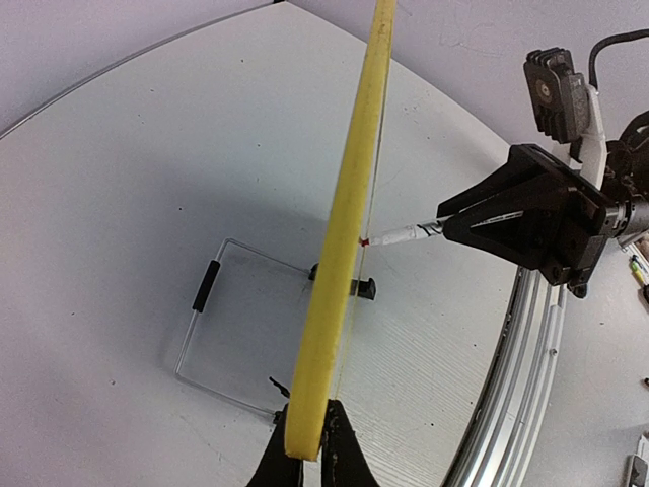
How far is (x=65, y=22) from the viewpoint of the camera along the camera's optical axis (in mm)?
344

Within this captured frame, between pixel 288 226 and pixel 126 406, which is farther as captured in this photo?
pixel 288 226

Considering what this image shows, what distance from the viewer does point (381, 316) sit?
0.375 m

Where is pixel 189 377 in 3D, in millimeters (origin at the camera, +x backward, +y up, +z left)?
(-288, -130, 117)

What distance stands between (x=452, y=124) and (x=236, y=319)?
1.785 feet

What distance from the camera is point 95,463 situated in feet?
0.719

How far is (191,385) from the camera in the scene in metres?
0.285

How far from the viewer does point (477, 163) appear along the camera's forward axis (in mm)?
577

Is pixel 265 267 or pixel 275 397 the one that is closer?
pixel 275 397

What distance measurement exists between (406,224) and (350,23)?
0.586 m

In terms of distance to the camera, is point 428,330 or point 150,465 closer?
point 150,465

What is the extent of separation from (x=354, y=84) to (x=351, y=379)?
19.53 inches

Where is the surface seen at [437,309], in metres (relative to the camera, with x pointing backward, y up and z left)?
(-0.399, -0.089, -0.149)

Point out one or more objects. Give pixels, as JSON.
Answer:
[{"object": "wire stand", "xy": [205, 287]}]

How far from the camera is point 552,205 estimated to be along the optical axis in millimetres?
177

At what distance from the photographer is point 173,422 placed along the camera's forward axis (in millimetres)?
262

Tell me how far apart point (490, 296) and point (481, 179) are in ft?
0.748

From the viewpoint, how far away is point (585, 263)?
0.576 ft
